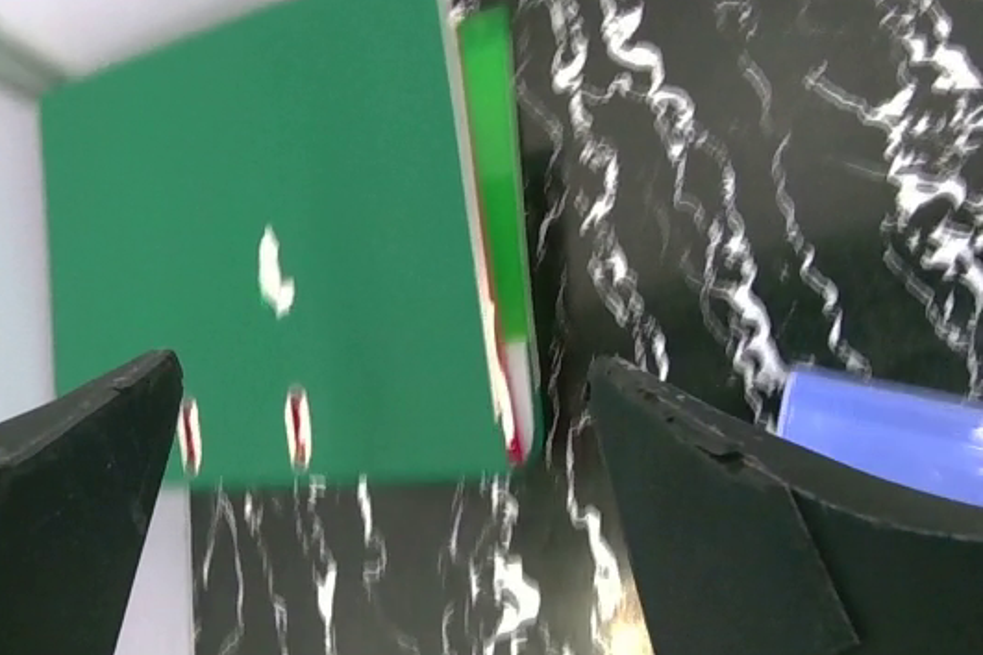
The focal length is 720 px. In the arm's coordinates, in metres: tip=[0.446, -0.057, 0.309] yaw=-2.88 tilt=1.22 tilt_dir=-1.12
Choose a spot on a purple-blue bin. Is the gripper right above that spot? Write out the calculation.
Purple-blue bin: at (906, 435)
Going straight down, the gripper lands at: (625, 458)
Offset right in the picture ≈ 0.134 m
Offset up in the picture ≈ 0.008 m
Picture right, in the arm's axes = (cos(yaw), sin(yaw)) = (cos(-2.88), sin(-2.88)) = (-0.966, -0.259)
Picture up, in the arm's axes = (-sin(yaw), cos(yaw)) = (0.259, -0.966)
Move = offset right · picture right + offset up · picture up = 0.134 · (-0.966, -0.259) + 0.008 · (0.259, -0.966) = (-0.127, -0.042) m
Goal = tip + move = (0.446, -0.057) + (-0.127, -0.042) = (0.319, -0.099) m
Distance to move = √((-0.127)² + (-0.042)²) = 0.134 m
Lined up (within 0.02 m)? 0.134 ≥ 0.02, so no
